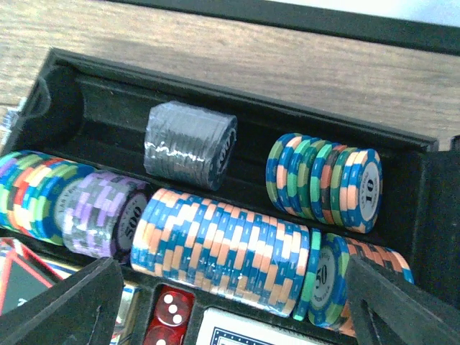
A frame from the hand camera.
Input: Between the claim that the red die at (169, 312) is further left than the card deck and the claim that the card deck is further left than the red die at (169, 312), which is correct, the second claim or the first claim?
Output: the first claim
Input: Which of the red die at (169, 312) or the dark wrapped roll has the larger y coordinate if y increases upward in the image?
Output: the dark wrapped roll
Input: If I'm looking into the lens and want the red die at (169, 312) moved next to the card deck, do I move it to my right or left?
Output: left
